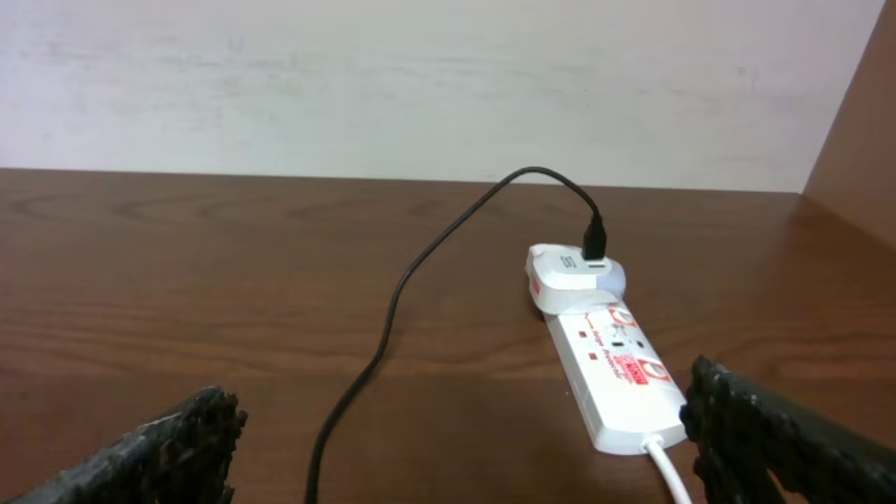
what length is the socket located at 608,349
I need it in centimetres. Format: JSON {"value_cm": 16.8}
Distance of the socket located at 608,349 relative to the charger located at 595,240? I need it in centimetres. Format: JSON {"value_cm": 8.5}
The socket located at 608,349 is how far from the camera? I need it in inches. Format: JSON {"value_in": 12.3}
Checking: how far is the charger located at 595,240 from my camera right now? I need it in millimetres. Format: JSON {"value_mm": 350}
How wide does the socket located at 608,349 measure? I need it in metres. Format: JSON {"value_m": 0.064}
